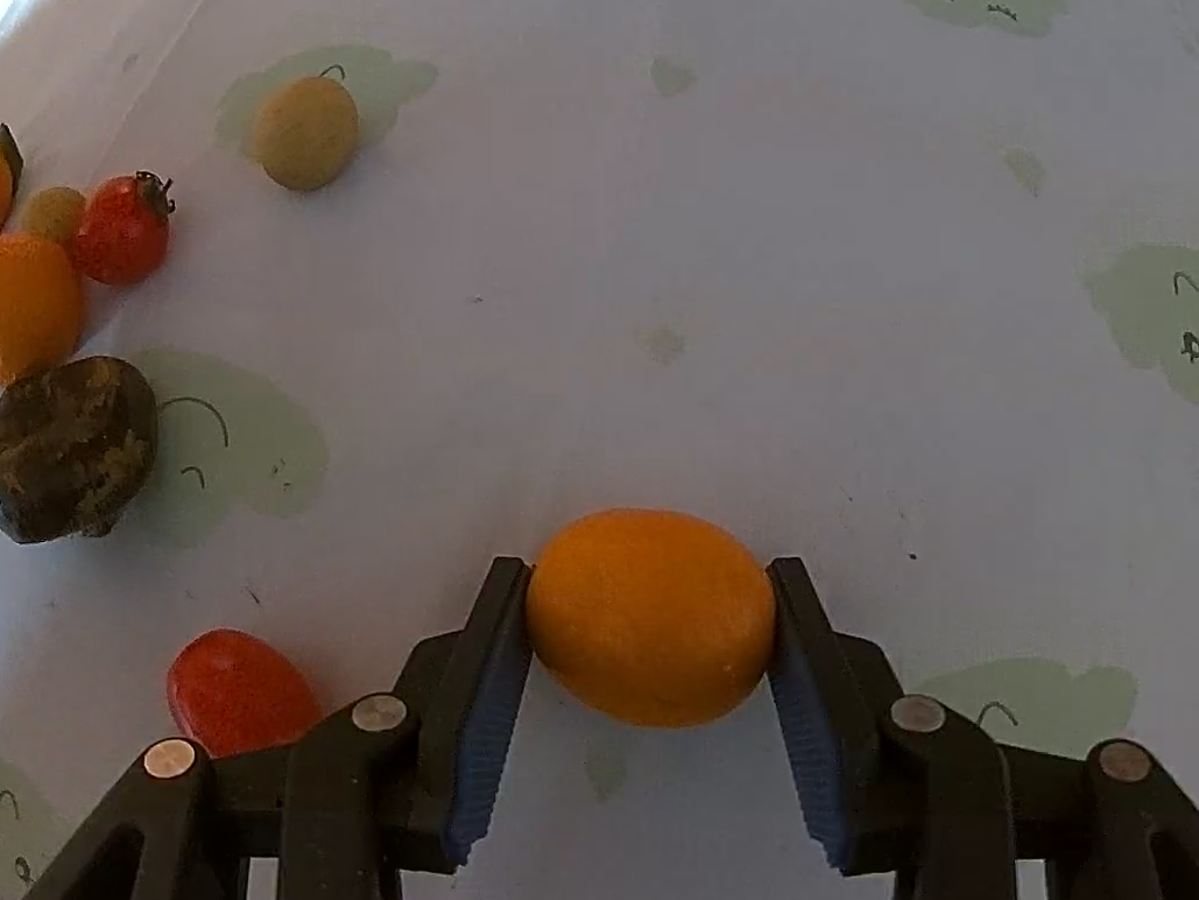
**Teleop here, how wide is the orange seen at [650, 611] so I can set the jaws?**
Roughly 3.8 cm.

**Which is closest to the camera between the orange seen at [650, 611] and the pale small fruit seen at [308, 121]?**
The orange is closer to the camera.

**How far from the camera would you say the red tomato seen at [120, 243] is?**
The depth is 13.7 cm.

